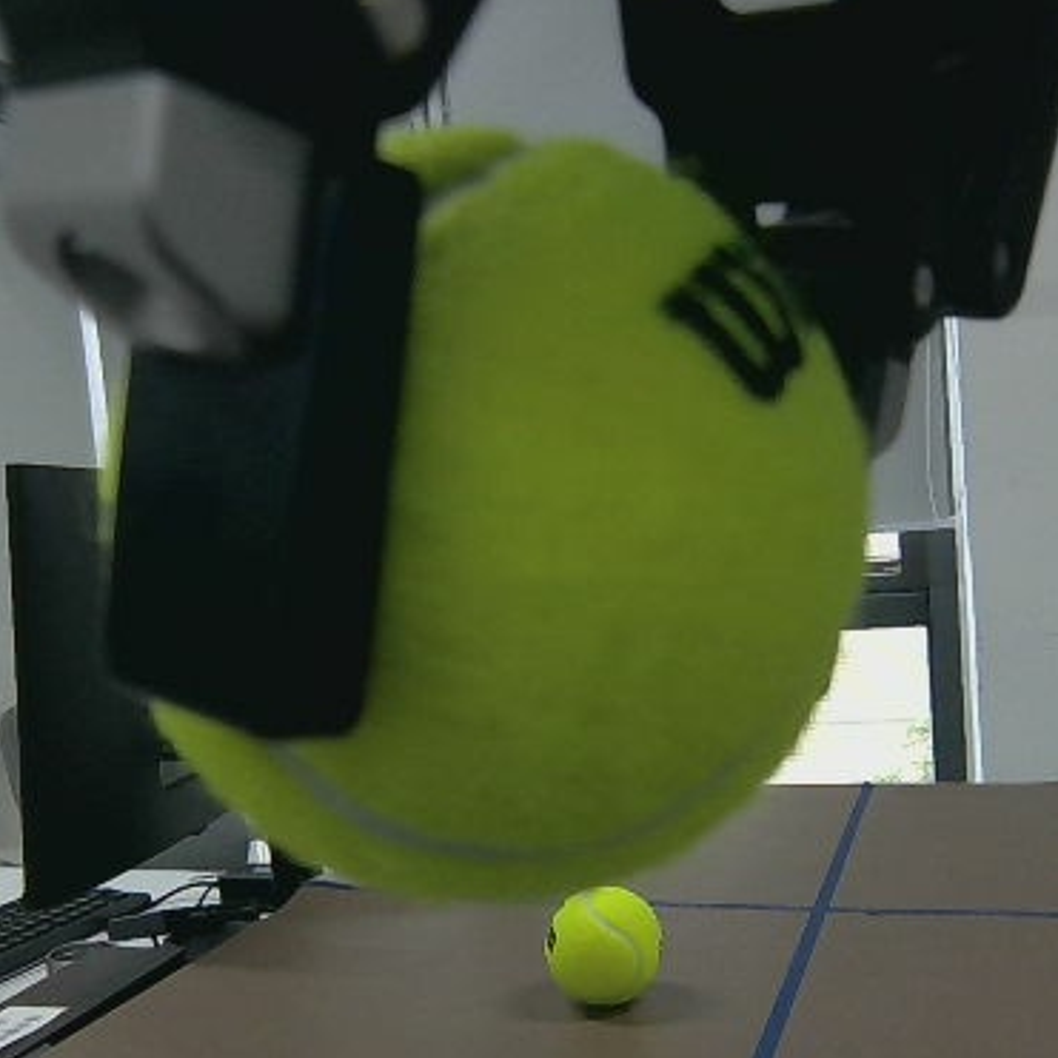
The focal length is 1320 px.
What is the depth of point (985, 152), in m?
0.152
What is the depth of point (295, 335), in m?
0.105
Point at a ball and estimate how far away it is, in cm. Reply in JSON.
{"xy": [625, 540], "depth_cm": 11.9}
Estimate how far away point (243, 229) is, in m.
0.099
